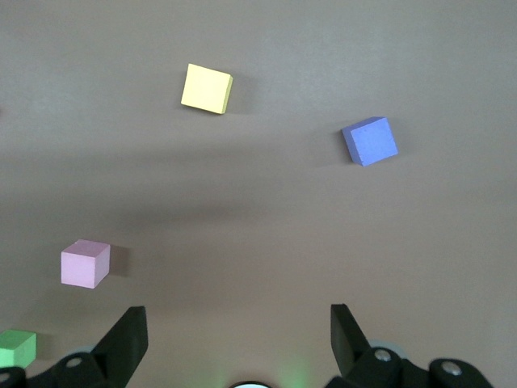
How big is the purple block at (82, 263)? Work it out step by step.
Physical size ≈ 8.0 cm
Opposite edges: (62, 263), (109, 265)
Size in the image = sqrt((109 - 62)^2 + (265 - 263)^2) = 47 px
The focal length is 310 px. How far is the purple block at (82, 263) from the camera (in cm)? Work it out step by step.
Depth = focal length * physical size / size in the image = 310 * 8.0 / 47 = 52.8 cm
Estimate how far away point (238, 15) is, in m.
0.496
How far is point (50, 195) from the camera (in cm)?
57.5
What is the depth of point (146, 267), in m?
0.611
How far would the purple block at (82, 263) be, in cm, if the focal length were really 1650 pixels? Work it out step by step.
Depth = focal length * physical size / size in the image = 1650 * 8.0 / 47 = 280.9 cm
